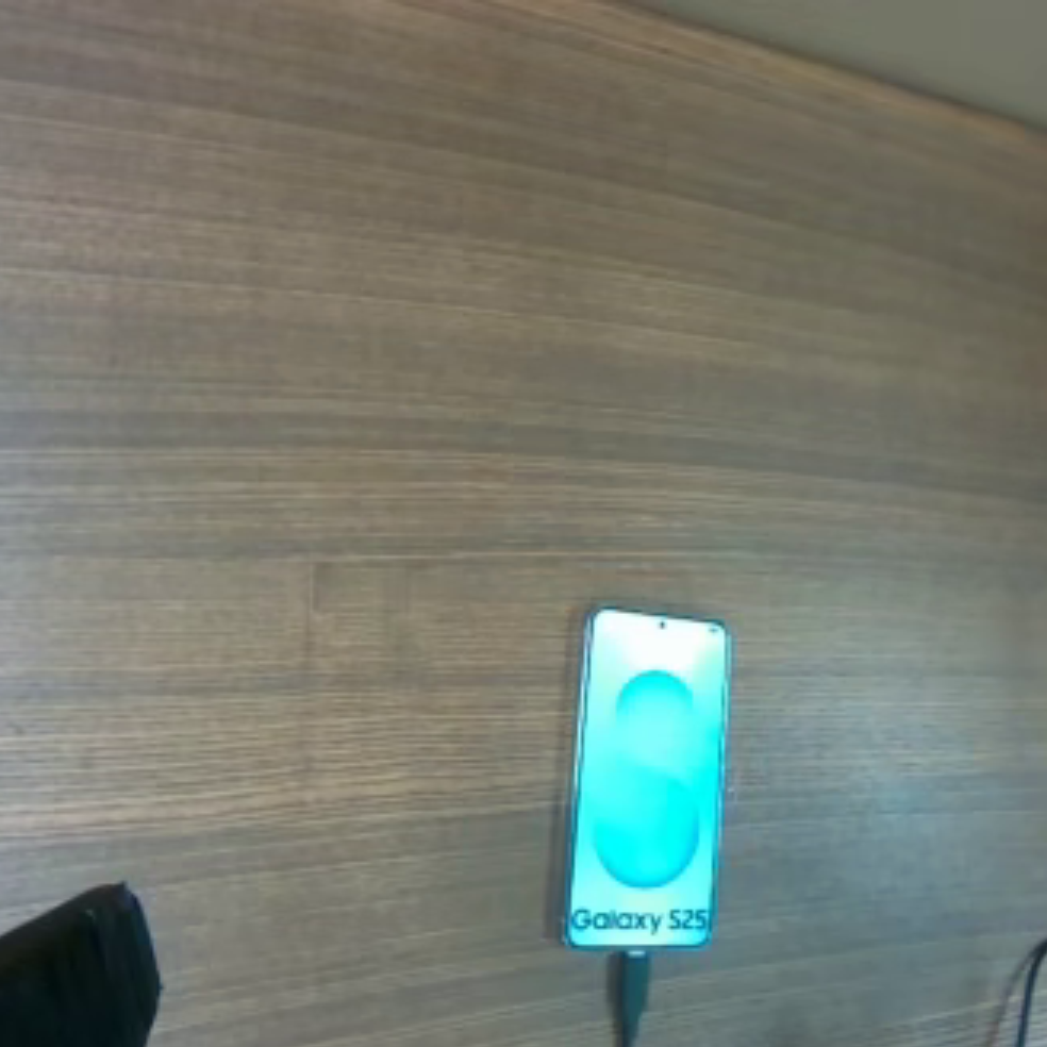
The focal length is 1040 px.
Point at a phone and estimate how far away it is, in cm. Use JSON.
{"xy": [655, 655], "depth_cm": 46.2}
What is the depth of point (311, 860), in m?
0.395
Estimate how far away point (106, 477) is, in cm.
38.1
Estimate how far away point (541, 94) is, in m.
0.481
